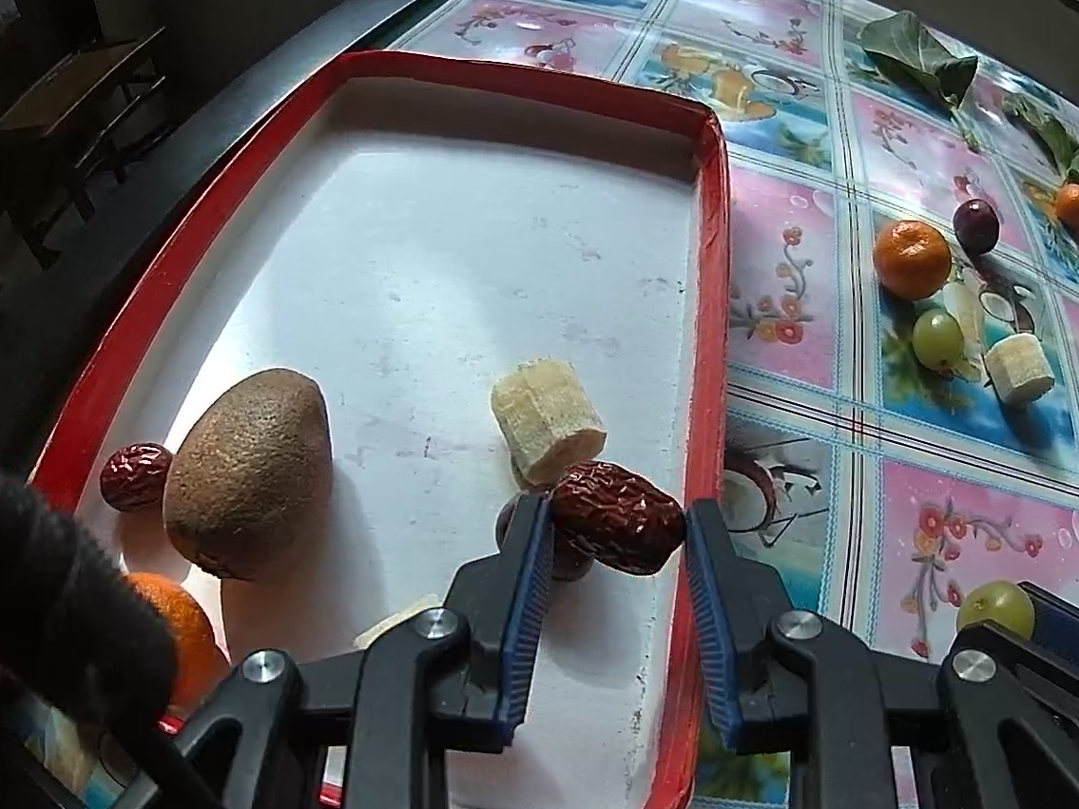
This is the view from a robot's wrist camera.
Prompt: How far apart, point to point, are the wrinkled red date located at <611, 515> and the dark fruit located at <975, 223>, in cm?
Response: 27.3

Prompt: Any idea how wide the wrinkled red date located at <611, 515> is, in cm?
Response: 2.8

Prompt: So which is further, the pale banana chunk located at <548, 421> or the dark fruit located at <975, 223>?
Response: dark fruit

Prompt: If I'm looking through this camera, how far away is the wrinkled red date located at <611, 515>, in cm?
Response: 11.6

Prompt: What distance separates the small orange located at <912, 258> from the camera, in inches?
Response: 9.1

